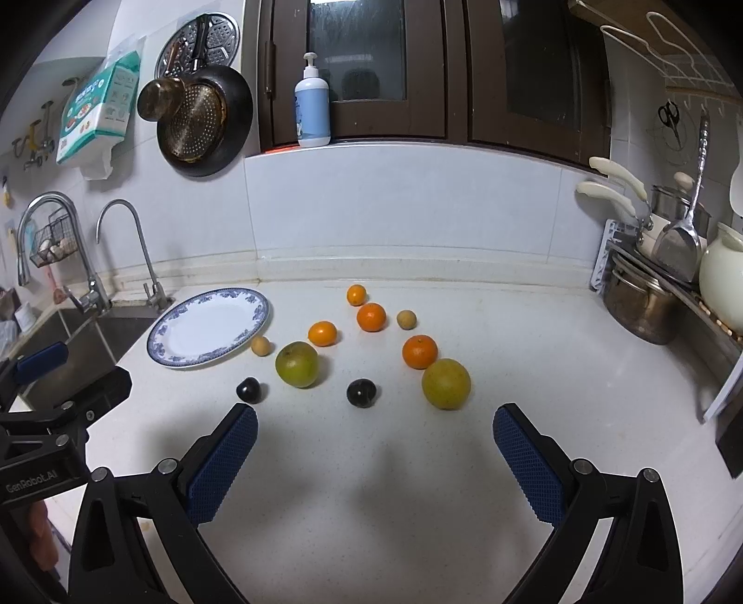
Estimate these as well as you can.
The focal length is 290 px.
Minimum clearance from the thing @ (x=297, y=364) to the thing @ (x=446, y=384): 4.3 inches
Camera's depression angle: 30°
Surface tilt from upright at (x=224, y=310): 86°
